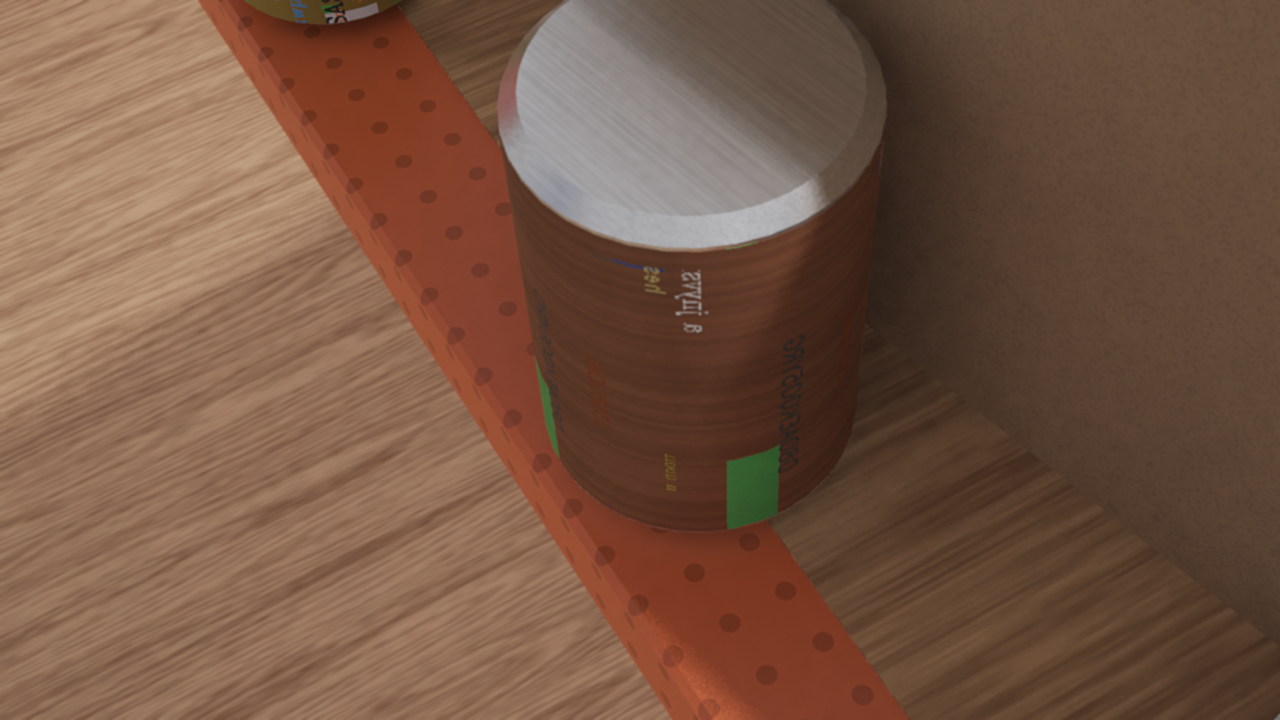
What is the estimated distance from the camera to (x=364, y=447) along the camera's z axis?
4.724 ft

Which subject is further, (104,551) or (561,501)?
(104,551)

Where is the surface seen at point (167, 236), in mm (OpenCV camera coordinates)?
(-432, -113, 1583)

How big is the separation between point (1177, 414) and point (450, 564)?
1064mm

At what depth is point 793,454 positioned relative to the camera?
0.375 metres

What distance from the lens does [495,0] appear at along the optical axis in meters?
0.500

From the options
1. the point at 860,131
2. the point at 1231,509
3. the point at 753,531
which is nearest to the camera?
the point at 860,131

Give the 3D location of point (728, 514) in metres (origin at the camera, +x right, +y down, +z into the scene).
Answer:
(0.020, 0.034, 0.385)

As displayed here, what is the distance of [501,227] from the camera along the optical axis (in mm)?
453

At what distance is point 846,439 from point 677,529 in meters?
0.045

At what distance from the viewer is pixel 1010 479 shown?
1.313 ft

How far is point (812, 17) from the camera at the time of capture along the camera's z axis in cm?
33.4

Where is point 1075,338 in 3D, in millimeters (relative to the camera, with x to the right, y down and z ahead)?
(91, -5, 363)

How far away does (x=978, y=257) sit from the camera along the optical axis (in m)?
0.373

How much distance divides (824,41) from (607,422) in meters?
0.091

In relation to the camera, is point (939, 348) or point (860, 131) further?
point (939, 348)

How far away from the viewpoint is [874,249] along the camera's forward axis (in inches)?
15.89

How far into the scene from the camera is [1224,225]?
308mm

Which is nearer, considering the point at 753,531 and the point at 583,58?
the point at 583,58

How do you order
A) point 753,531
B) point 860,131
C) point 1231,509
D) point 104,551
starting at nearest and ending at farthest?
point 860,131
point 1231,509
point 753,531
point 104,551

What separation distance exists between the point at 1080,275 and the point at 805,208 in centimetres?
7.1

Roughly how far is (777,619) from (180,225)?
1.301 metres

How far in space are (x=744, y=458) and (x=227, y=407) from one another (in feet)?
3.818
